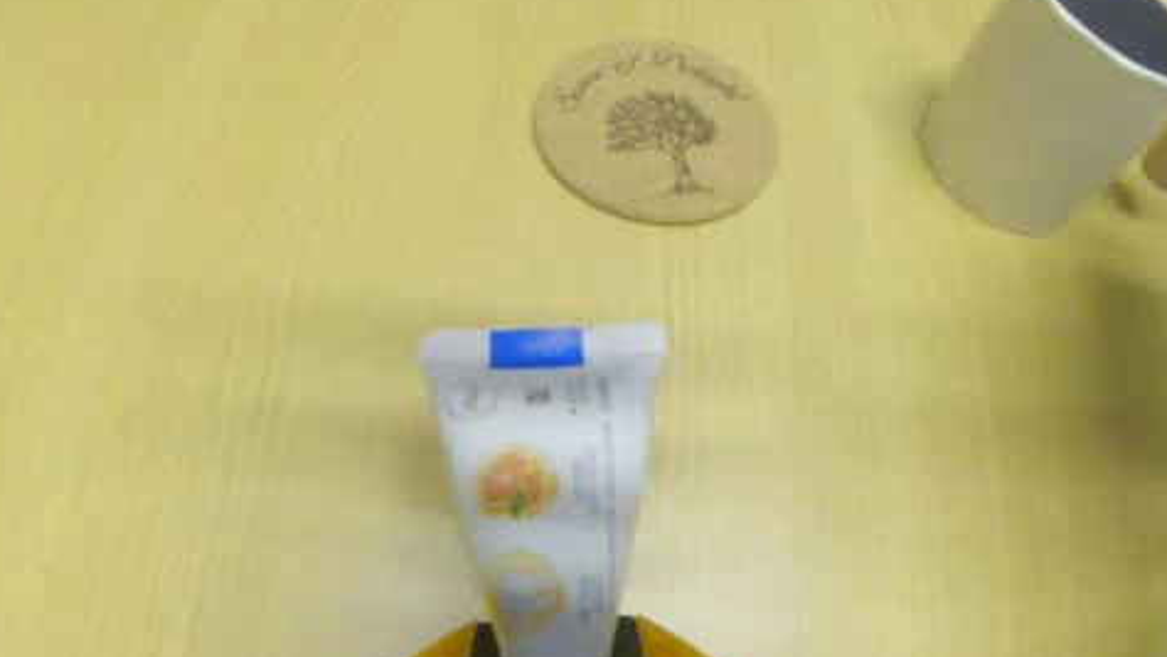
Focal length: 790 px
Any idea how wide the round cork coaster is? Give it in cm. about 9.4 cm
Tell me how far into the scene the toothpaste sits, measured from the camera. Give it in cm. about 11.3 cm
